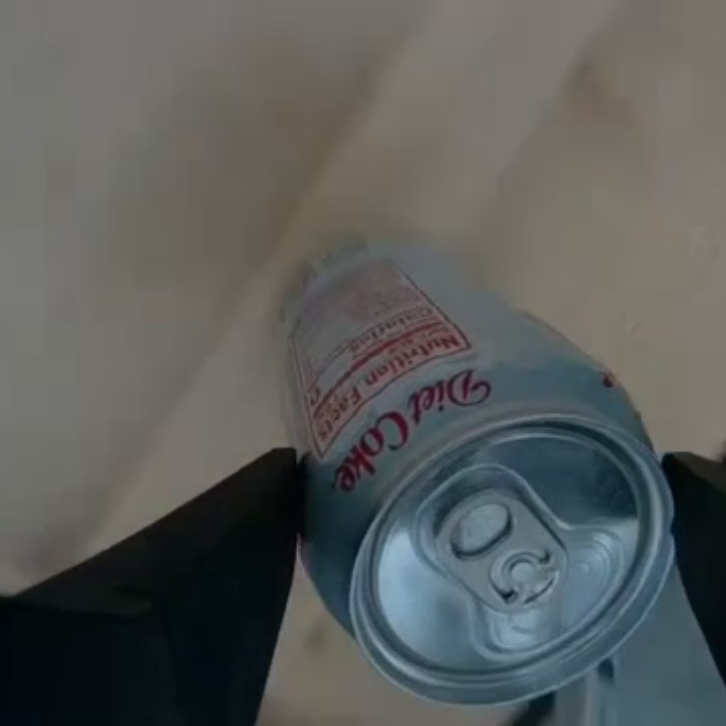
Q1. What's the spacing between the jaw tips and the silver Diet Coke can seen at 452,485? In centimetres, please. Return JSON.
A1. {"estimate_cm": 1.4}

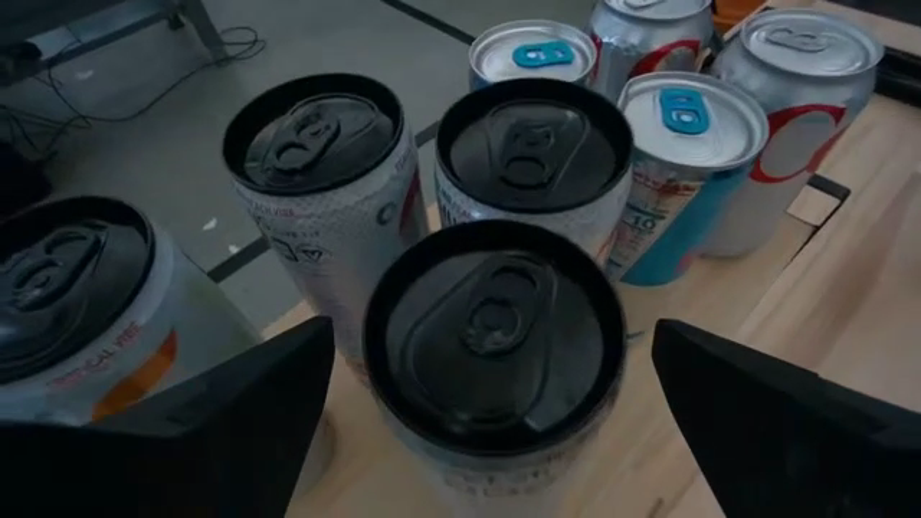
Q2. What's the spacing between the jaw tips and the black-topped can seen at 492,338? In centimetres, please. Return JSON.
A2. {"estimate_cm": 1.5}

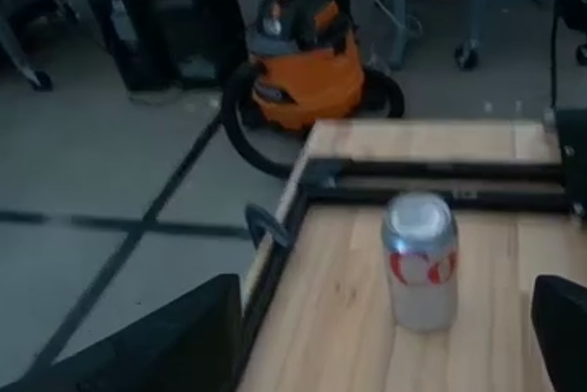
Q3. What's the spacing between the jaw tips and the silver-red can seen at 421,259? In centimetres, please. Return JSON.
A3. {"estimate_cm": 32.5}

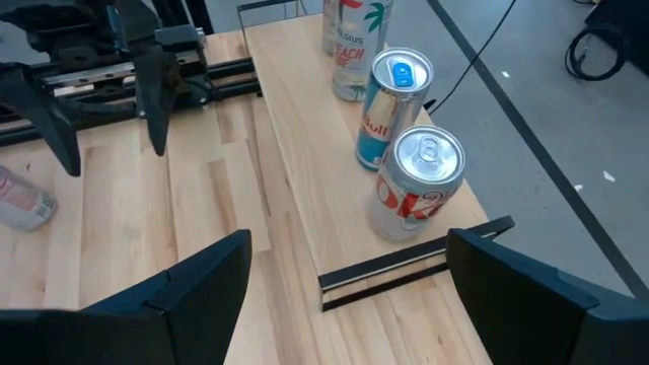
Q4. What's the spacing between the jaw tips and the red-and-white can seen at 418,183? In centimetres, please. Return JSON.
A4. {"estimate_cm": 15.0}

